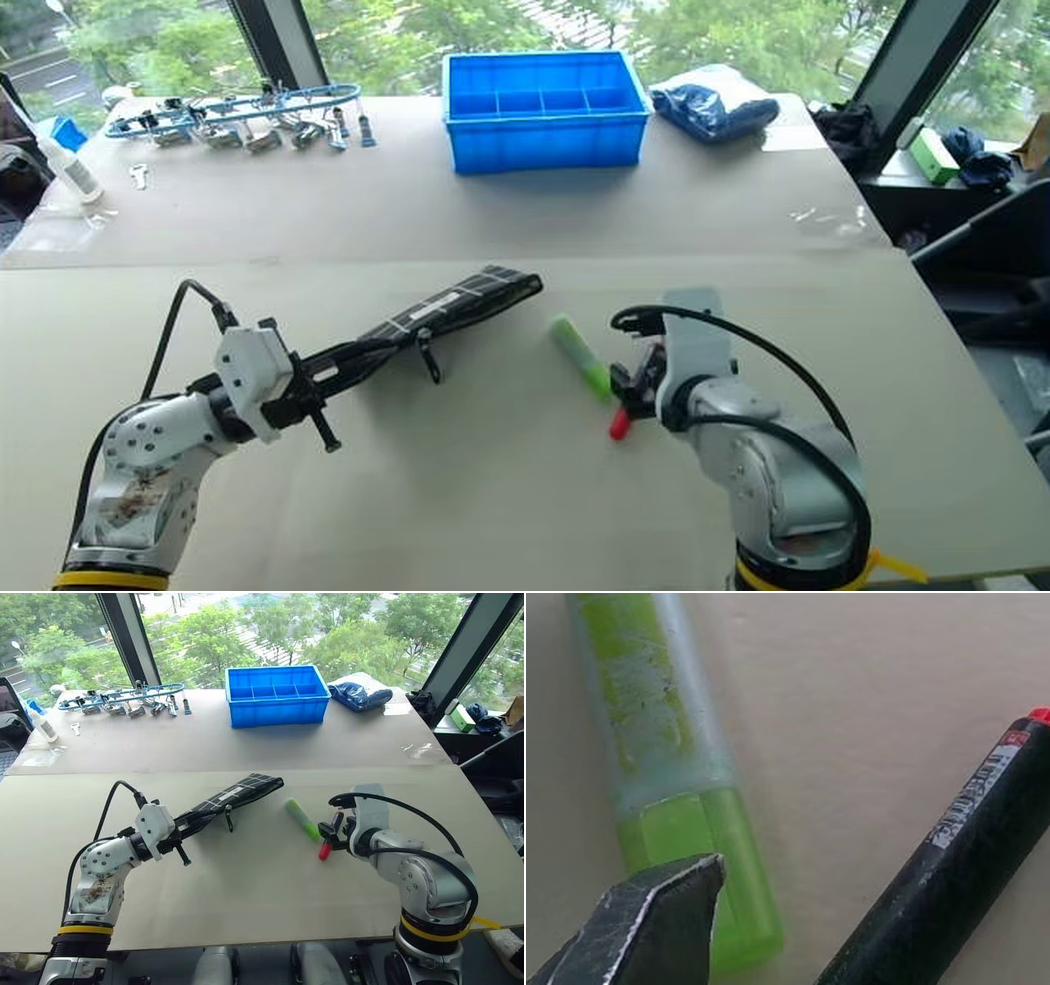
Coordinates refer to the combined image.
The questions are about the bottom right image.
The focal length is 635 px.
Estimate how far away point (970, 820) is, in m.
0.126
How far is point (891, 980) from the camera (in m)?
0.118
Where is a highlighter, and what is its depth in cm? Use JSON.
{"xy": [669, 734], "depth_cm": 13.6}
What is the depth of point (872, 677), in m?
0.152
